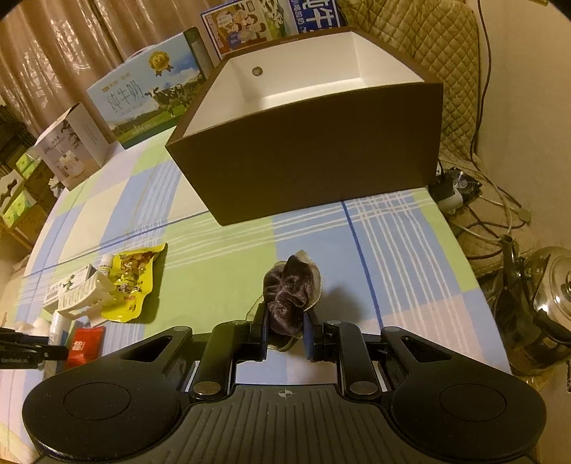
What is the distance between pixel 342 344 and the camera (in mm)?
79

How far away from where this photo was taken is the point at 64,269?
36.0cm

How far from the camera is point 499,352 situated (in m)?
0.139

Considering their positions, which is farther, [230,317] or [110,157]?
[110,157]

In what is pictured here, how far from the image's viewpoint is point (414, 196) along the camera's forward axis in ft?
0.813

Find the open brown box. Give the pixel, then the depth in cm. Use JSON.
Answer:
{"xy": [307, 171], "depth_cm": 23.8}

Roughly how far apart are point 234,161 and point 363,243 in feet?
0.444

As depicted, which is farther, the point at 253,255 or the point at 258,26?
the point at 258,26

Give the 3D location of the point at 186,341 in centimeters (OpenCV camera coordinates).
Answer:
(-3.3, 3.2, 8.3)

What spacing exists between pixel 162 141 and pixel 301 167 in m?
0.428

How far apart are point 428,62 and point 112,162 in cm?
84.6

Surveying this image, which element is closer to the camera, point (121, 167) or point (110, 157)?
point (121, 167)

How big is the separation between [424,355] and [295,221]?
211mm

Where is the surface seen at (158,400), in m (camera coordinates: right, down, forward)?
(-0.029, 0.035, 0.049)

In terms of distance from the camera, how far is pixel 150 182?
416 mm

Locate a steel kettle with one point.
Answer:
(546, 286)

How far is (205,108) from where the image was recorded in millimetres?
286

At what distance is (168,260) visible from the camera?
0.955ft

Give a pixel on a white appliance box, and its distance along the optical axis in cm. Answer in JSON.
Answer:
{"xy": [71, 150], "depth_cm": 48.2}

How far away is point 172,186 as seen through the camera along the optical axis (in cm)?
38.3

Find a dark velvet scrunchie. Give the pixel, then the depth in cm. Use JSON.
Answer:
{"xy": [291, 289], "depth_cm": 12.9}
